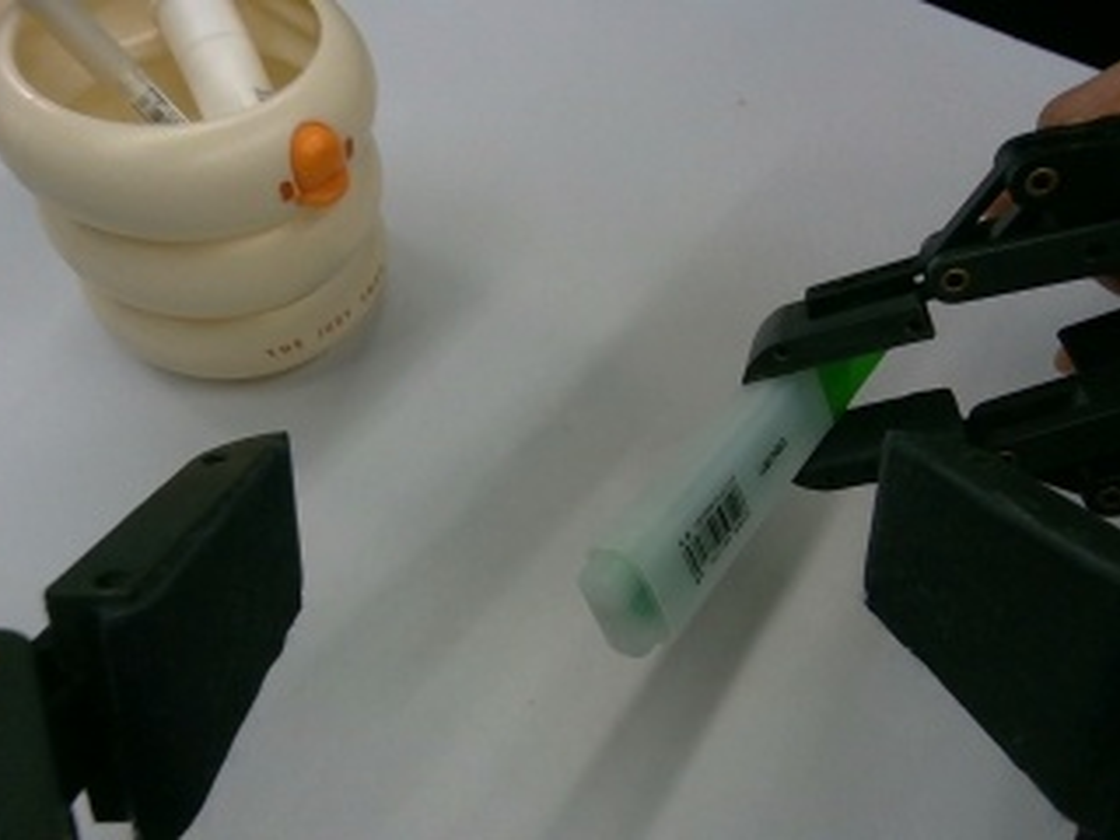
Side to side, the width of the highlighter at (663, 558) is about 2 centimetres.
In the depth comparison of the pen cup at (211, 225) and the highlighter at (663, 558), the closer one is the highlighter.
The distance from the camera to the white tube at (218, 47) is 22 centimetres.
